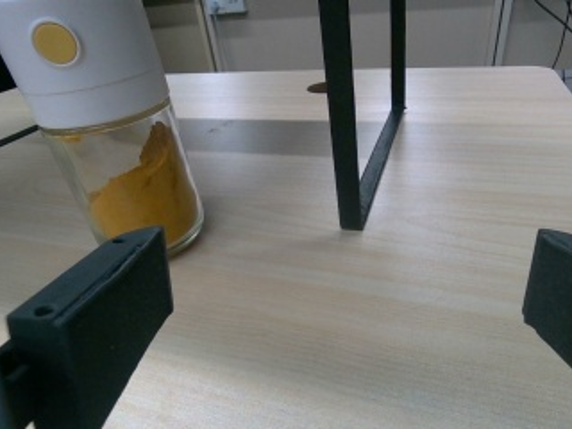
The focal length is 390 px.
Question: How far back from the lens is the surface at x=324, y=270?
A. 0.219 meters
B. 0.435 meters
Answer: A

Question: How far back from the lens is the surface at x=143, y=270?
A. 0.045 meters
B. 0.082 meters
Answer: B

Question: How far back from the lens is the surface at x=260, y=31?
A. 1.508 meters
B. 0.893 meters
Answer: A

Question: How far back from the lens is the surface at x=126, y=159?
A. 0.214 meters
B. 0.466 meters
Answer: A

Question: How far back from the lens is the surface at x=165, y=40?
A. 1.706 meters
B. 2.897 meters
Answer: A

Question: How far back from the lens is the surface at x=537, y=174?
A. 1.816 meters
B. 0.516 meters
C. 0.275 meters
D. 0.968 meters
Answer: C

